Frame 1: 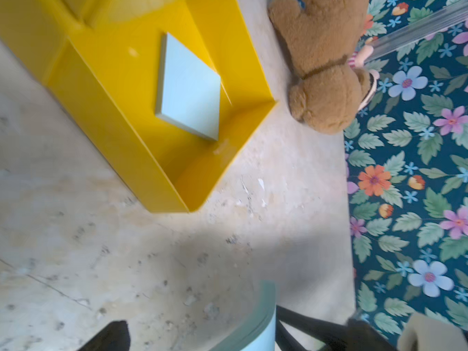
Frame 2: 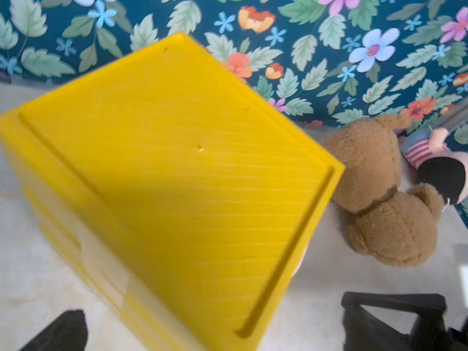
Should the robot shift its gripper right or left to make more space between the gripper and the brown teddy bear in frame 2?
left
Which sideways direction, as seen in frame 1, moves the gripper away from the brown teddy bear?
left
